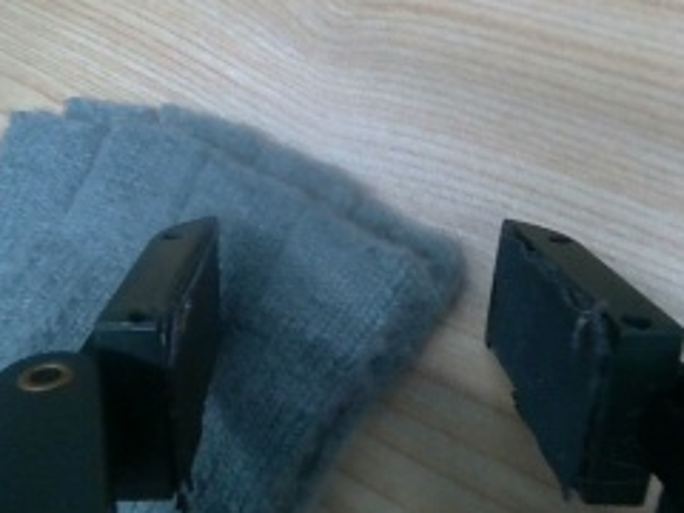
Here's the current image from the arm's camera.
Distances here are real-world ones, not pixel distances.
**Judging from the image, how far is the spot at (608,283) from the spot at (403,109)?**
68 mm

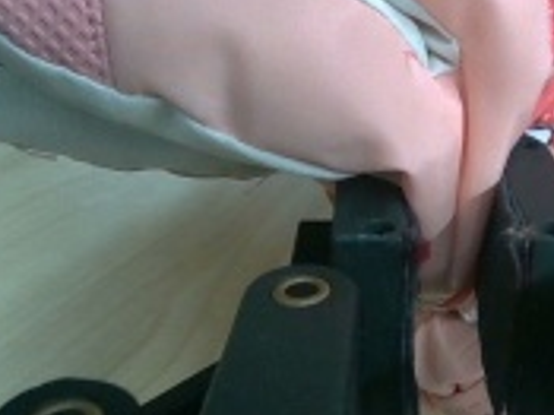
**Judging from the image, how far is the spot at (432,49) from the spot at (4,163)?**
180 mm

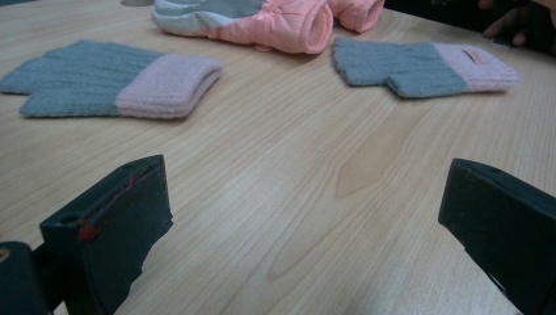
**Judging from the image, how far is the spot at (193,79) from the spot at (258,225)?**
123 mm

